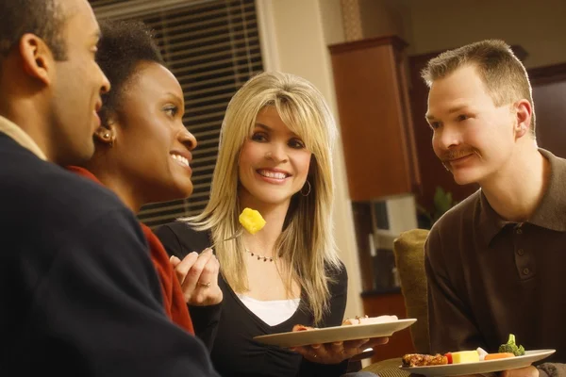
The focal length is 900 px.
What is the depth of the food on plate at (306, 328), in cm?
237.9
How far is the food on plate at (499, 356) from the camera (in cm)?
214.1
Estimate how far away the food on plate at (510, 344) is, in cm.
219.7
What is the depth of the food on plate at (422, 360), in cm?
223.4
